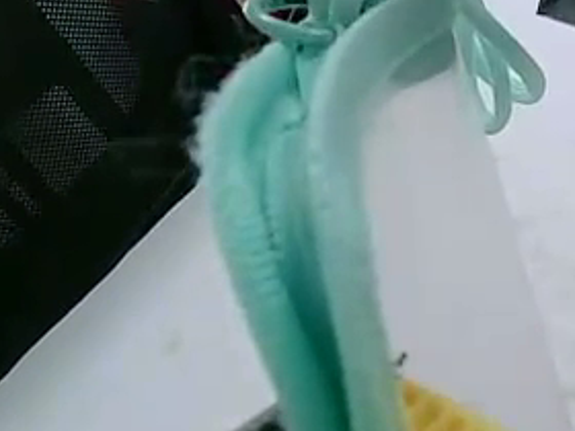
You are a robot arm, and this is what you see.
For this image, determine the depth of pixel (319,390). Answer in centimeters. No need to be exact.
Somewhere near 12 centimeters.
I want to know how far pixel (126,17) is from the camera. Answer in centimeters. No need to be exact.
Roughly 69 centimeters from the viewpoint.
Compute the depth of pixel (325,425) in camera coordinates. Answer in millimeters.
Approximately 119 millimeters.
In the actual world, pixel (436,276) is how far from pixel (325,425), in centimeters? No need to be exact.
Best guess: 31 centimeters.
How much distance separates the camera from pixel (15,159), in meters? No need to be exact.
I'd say 0.69 meters.
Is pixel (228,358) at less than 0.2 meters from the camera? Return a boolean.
False
